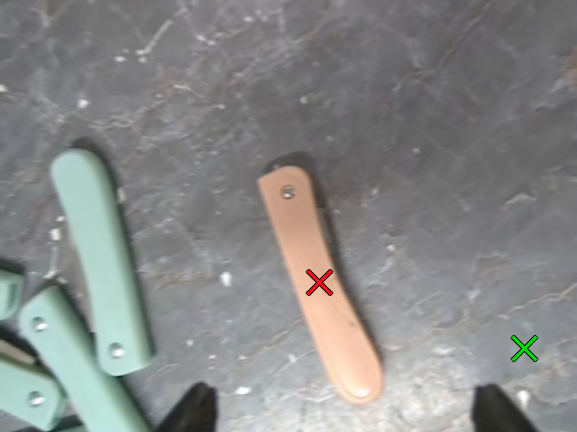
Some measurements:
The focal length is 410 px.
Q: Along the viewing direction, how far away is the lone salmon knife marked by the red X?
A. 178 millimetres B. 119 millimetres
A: A
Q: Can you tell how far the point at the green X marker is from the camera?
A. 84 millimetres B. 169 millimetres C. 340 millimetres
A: B
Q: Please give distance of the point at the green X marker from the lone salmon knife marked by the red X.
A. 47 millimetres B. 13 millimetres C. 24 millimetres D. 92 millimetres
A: D
